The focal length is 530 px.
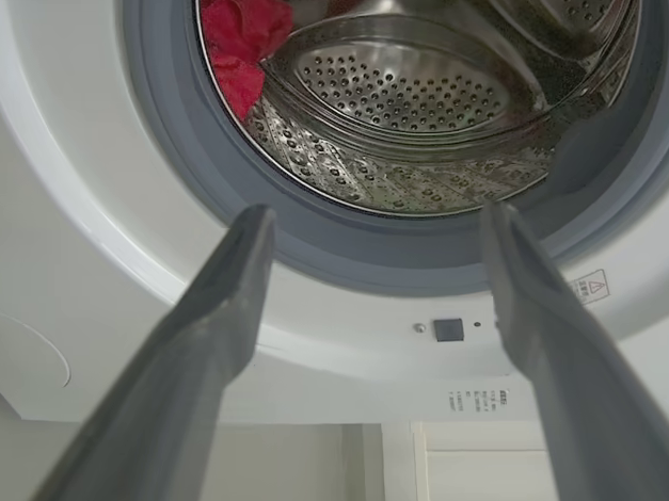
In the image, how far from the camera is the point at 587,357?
70mm

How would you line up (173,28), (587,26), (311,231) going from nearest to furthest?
(173,28) < (311,231) < (587,26)

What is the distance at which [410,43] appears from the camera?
26.30 inches

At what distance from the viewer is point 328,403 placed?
477 millimetres

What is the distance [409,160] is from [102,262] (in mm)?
451

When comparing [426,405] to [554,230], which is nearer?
[554,230]

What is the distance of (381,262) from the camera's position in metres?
0.400

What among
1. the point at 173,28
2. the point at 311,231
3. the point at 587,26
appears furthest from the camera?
the point at 587,26

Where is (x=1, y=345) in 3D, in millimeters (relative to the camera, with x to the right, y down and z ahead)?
(-297, 84, 512)

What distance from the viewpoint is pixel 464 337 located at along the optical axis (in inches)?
16.81

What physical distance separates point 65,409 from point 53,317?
0.141 meters

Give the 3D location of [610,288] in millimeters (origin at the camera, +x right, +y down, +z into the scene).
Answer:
(199, 28, 369)

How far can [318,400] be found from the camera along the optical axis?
0.476m

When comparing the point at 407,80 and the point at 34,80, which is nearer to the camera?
the point at 34,80

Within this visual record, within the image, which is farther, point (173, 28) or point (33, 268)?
point (33, 268)

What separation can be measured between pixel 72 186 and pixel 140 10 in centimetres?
14.2

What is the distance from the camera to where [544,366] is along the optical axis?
7.4cm

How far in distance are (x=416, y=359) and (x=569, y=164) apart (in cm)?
19.9

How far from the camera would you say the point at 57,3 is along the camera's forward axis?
31.5 cm

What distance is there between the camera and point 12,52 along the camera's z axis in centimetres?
33.5

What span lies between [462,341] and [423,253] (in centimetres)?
8.4

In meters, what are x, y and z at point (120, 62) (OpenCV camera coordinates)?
(-0.134, -0.118, 0.333)

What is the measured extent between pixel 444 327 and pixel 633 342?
13.9cm
